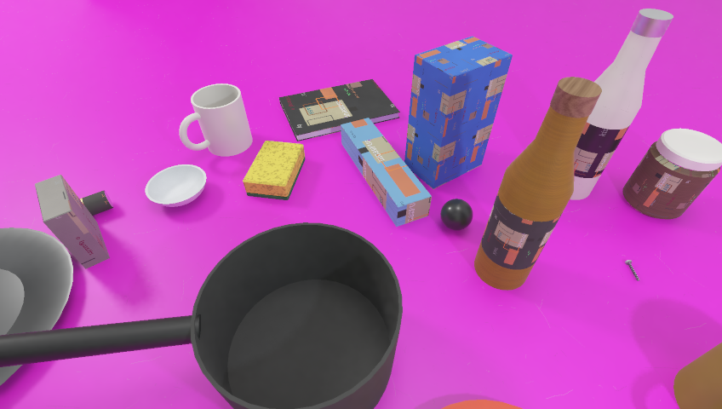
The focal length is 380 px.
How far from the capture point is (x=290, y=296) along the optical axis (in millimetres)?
420

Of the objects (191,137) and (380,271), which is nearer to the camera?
(380,271)

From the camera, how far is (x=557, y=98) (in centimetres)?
28.7

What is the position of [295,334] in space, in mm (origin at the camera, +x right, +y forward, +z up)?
(-66, 390, -132)

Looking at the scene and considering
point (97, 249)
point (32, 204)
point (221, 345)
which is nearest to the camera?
point (221, 345)

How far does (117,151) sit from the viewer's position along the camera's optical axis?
608mm

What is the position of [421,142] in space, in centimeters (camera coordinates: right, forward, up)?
(8.2, 51.8, 8.3)

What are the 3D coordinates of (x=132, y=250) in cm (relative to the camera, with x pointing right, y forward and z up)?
(-28.0, 47.0, -5.7)

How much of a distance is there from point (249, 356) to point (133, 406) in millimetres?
106

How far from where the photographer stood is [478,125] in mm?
507

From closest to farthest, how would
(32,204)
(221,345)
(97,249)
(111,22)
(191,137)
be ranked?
(221,345)
(97,249)
(32,204)
(191,137)
(111,22)

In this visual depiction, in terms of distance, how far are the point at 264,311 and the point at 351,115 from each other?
14.58 inches

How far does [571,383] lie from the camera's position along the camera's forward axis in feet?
1.177

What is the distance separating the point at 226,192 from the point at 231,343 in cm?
22.8

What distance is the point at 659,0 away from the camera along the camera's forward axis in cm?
106.2

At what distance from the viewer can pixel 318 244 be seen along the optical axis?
39.1cm

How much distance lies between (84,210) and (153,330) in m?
0.263

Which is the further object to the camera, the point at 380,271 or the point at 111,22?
the point at 111,22

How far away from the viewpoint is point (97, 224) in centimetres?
49.6

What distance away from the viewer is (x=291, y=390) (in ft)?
1.155

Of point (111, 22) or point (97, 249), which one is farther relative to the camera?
point (111, 22)

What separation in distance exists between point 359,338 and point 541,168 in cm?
23.4

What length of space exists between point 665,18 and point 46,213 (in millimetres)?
651
